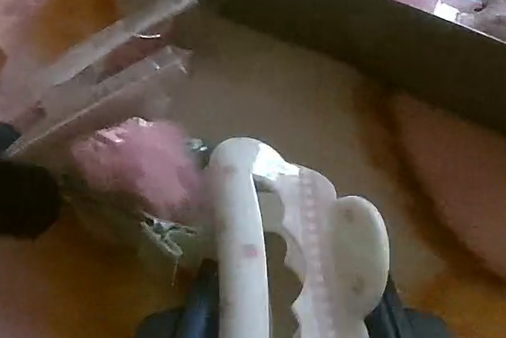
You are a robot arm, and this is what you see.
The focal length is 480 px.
If a cover slid in from the right edge of the image, would the pink fluffy clip at column 143, row 161 be hidden after or before the white clip at column 334, row 238?
Answer: After
Put a dot at the midpoint of the pink fluffy clip at column 143, row 161 and the white clip at column 334, row 238: is the white clip at column 334, row 238 to the dot's left or right?
Answer: Right
When a scanner sweeps this picture from top to bottom, does it reach the white clip at column 334, row 238 later than the pink fluffy clip at column 143, row 161?
Answer: Yes
With y growing downward, would a filter keeping objects whose y is smaller than the y of the pink fluffy clip at column 143, row 161 keep the white clip at column 334, row 238?
Answer: No
